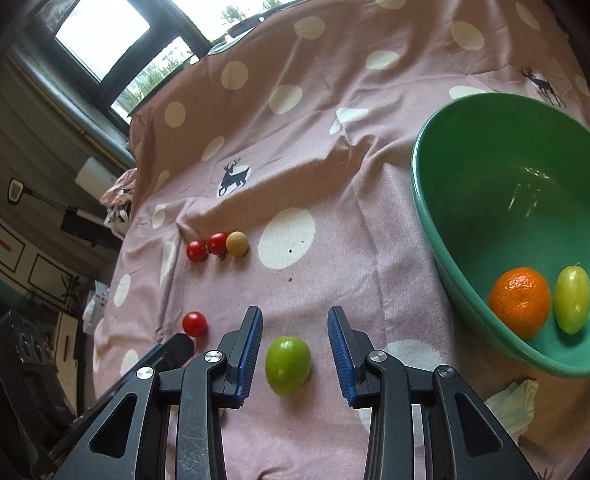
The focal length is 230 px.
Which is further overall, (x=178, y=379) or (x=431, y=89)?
(x=431, y=89)

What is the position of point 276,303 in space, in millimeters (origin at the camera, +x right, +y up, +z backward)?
(-16, -56, -202)

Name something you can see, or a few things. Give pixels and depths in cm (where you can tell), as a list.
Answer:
- green fruit (287, 364): 13.9 cm
- crumpled white tissue (513, 405)
- green bowl (441, 227)
- pink dotted cloth (334, 180): 23.1 cm
- yellow-green fruit (571, 299)

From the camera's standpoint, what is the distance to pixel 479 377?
0.300ft

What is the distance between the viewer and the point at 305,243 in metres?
0.224

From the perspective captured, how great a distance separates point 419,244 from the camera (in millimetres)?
135

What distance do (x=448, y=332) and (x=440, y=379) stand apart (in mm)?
51

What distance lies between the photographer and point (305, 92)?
0.360 meters

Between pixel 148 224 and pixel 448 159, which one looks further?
pixel 148 224

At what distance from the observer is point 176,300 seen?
25.4cm

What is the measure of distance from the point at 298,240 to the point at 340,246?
46mm

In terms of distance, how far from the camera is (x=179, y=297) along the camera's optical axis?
25.8cm

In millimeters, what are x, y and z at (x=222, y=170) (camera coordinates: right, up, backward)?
(-126, 123, -387)

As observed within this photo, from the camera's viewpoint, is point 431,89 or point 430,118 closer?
point 430,118

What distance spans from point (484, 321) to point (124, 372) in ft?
1.414

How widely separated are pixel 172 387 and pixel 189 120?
0.586 metres

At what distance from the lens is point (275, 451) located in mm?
121

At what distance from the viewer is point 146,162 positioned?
1.749 feet
